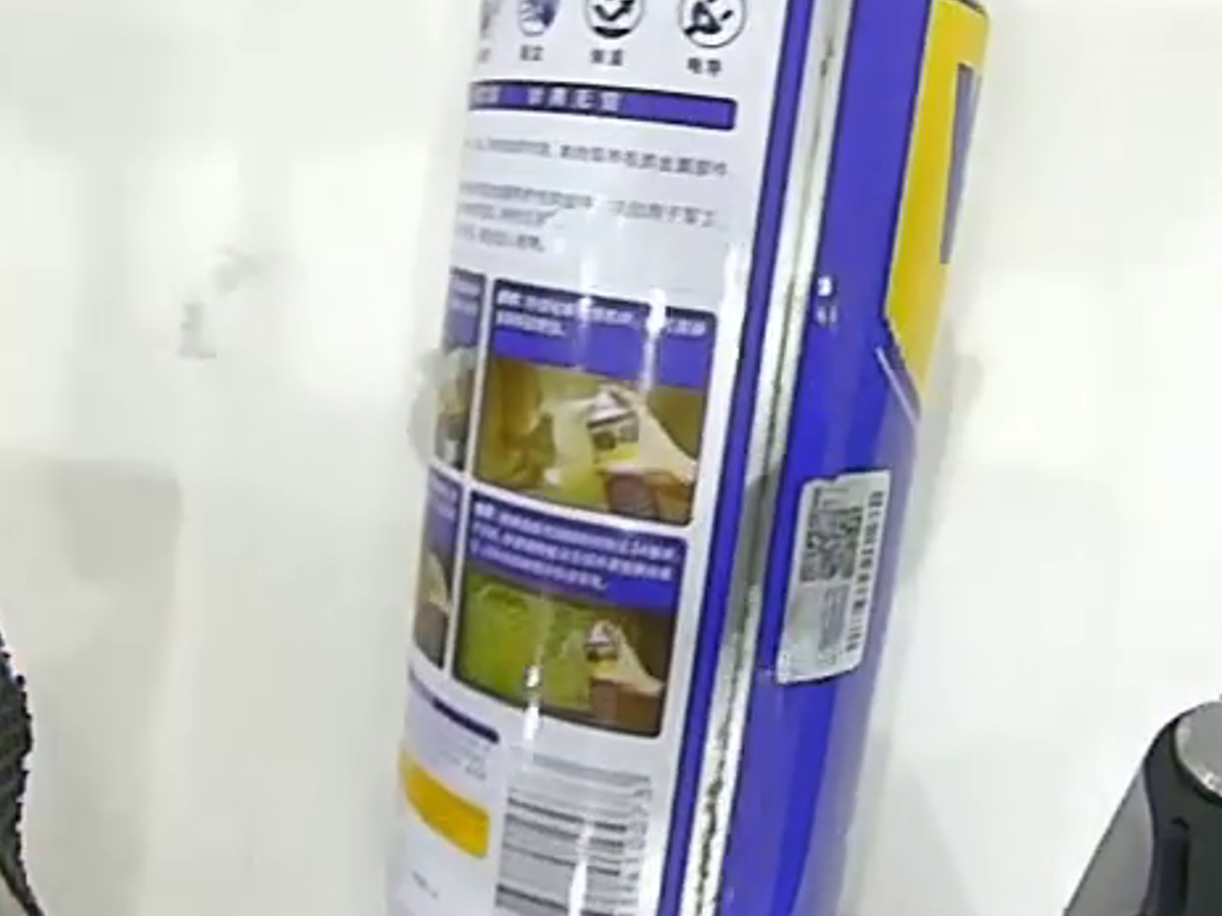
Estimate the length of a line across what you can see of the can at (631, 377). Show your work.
Actual size ≈ 5.7 cm
Edge pixels: (440, 349), (921, 420)
Size in the image = sqrt((921 - 440)^2 + (420 - 349)^2) = 486 px
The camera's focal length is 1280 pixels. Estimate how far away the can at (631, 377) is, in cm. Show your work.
Depth = focal length * actual size / size in the image = 1280 * 5.7 / 486 = 15.0 cm
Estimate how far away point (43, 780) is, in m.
0.234
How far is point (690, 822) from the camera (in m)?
0.149
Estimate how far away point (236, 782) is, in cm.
22.8
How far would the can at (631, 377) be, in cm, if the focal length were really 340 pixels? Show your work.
Depth = focal length * actual size / size in the image = 340 * 5.7 / 486 = 4.0 cm
